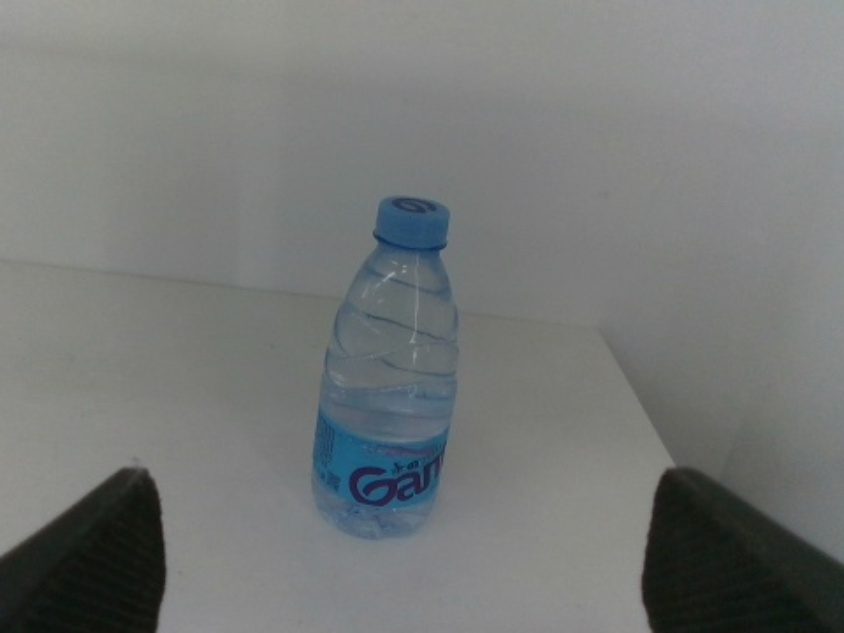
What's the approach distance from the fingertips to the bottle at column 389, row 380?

8.8 inches

